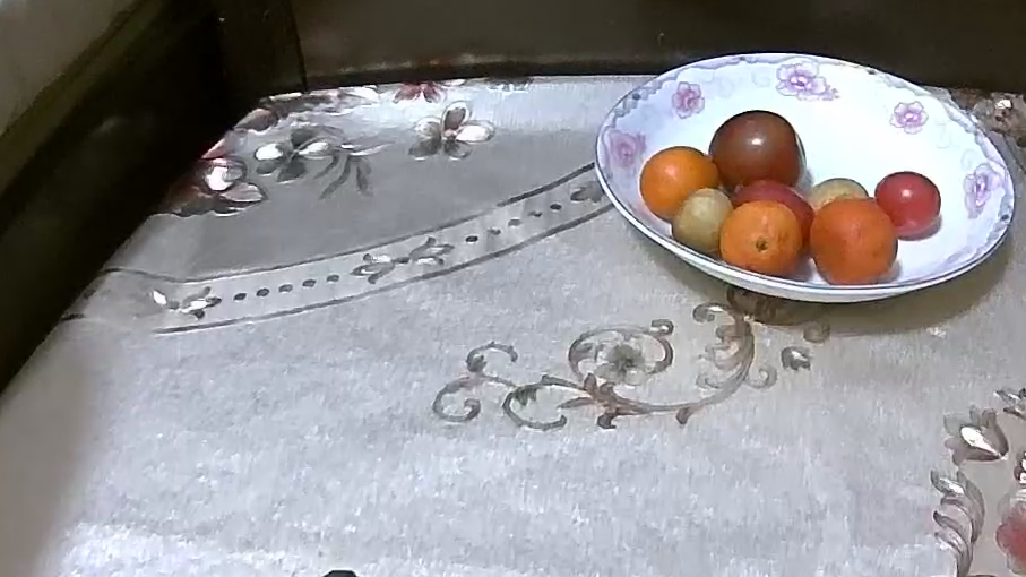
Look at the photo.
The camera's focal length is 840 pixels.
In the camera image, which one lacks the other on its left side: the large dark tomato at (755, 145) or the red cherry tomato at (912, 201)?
the large dark tomato

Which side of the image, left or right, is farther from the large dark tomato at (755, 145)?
left

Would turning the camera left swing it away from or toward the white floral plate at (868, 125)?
away from

